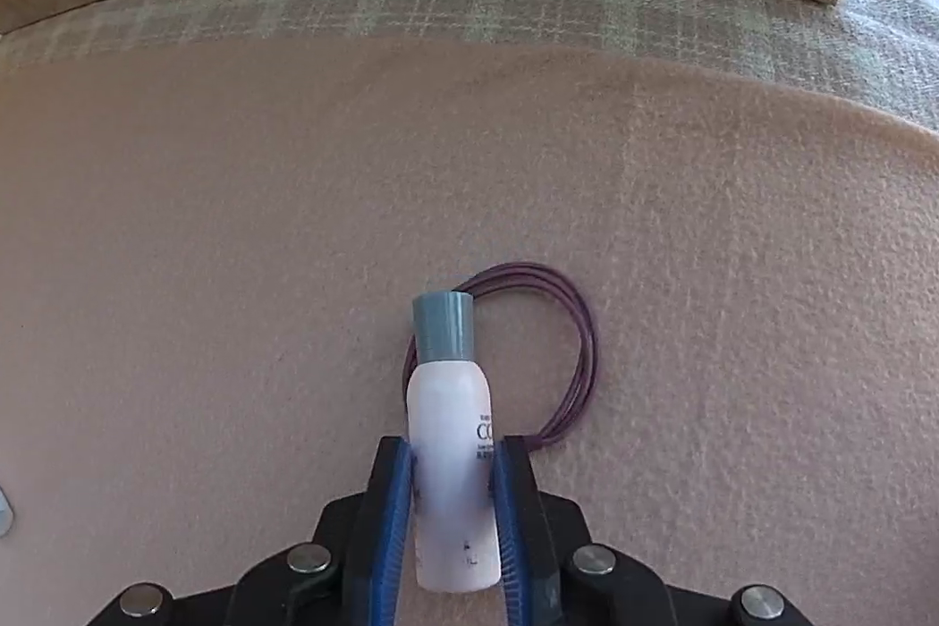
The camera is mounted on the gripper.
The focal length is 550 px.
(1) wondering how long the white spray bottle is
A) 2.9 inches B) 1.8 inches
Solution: A)
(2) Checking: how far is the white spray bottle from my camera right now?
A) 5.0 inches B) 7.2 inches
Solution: A)
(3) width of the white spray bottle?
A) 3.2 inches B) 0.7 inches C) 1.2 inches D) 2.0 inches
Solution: B)
